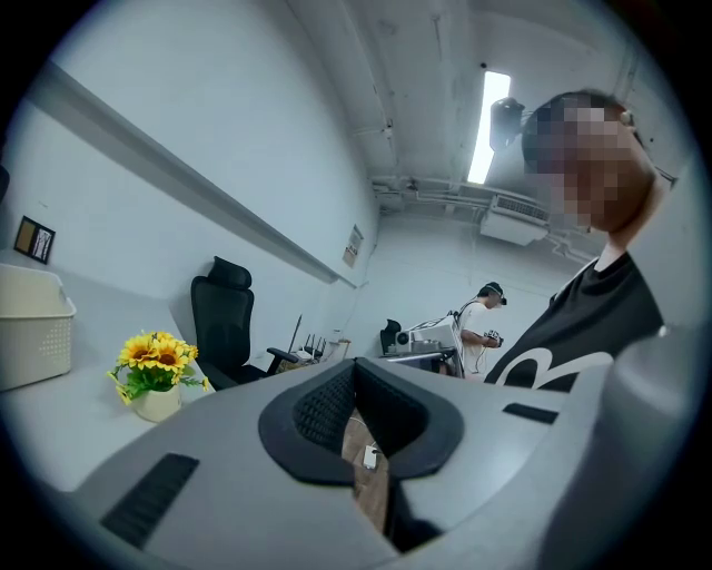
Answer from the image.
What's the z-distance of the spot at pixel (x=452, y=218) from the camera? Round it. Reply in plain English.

The distance between the lens and the spot at pixel (x=452, y=218) is 261 cm.

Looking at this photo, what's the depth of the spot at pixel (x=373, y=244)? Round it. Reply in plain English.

In this image, the depth of the spot at pixel (x=373, y=244) is roughly 292 cm.

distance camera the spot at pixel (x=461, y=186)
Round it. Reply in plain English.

From where the picture was taken, the spot at pixel (x=461, y=186) is about 200 cm away.

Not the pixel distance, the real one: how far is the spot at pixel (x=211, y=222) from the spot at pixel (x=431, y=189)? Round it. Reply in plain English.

Measured point to point, the spot at pixel (x=211, y=222) and the spot at pixel (x=431, y=189) are 272 cm apart.

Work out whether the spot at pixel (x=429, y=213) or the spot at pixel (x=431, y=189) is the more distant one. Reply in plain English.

From the camera's viewpoint, the farther of the spot at pixel (x=429, y=213) and the spot at pixel (x=431, y=189) is the spot at pixel (x=429, y=213).

